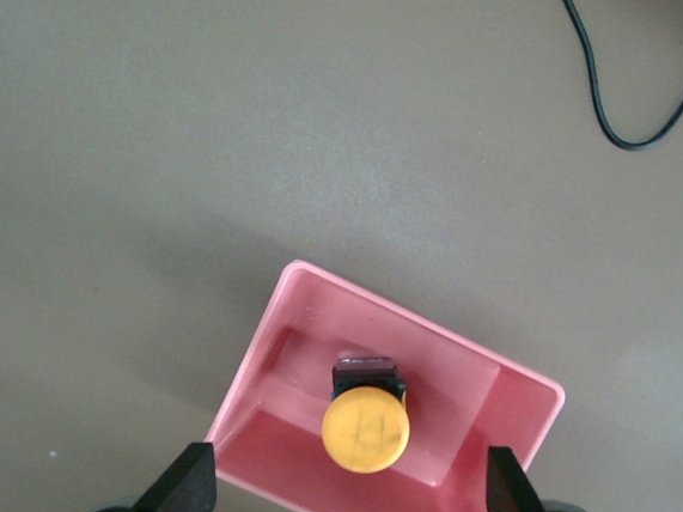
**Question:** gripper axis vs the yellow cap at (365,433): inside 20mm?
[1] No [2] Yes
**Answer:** 2

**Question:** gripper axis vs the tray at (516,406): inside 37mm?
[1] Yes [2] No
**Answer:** 2

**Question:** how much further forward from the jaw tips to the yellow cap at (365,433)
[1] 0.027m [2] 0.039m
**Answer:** 2

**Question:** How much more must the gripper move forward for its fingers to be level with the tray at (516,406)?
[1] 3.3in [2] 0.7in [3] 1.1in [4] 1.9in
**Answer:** 1

